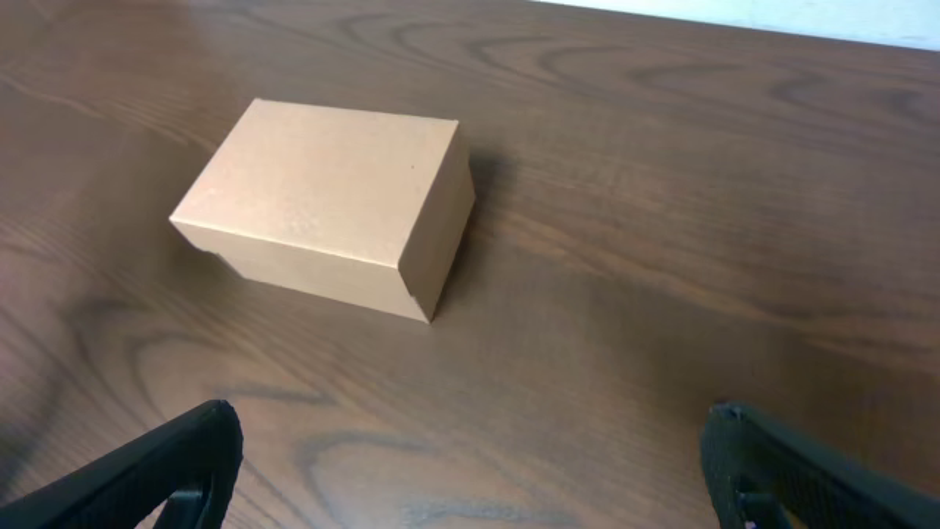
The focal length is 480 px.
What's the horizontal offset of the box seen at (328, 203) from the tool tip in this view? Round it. 4 inches to the left
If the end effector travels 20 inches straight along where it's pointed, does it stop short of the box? No
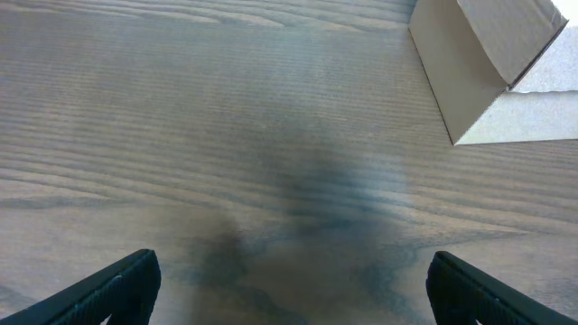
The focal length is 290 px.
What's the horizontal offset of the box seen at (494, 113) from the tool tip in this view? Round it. 5 inches to the right
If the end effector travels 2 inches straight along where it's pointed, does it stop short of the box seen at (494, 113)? Yes
